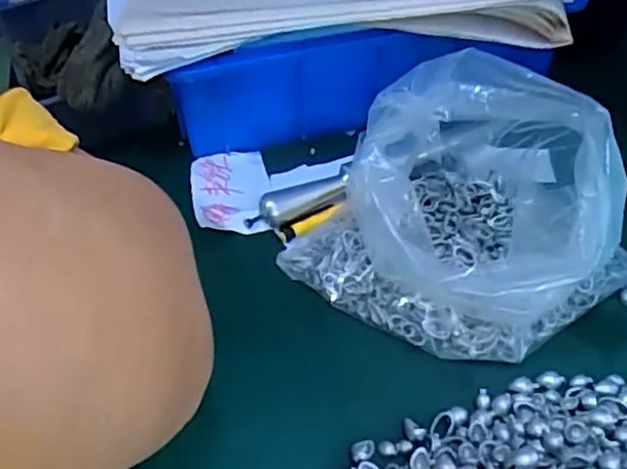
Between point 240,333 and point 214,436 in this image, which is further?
point 240,333

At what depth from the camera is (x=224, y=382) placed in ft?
1.155

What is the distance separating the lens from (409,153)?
408 mm

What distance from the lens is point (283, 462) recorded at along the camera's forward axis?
1.072 ft

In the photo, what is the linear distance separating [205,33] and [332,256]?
0.517 ft

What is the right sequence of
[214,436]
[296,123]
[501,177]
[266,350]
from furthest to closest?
[296,123], [501,177], [266,350], [214,436]

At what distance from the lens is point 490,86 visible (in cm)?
38.2

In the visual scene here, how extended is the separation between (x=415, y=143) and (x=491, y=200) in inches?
2.21

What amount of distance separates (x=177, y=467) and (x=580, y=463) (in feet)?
0.593

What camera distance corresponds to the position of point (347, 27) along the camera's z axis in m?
0.405

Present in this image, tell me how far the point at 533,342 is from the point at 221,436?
0.560 feet

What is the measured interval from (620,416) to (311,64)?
271 mm

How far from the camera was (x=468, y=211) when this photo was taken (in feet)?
1.299

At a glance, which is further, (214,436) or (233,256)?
(233,256)

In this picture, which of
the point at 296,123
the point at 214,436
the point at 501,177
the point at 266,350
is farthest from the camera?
the point at 296,123

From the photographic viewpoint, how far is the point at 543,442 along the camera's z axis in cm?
31.5

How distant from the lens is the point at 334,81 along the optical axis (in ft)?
1.492

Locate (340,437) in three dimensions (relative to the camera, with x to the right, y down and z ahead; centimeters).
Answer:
(1.3, 10.0, 33.4)

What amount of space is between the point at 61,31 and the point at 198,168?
15.2 centimetres

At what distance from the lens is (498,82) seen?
378mm

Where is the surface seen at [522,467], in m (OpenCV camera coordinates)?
(0.091, 0.102, 0.300)

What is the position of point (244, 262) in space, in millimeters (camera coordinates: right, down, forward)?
(-43, 17, 413)

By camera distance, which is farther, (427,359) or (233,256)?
(233,256)
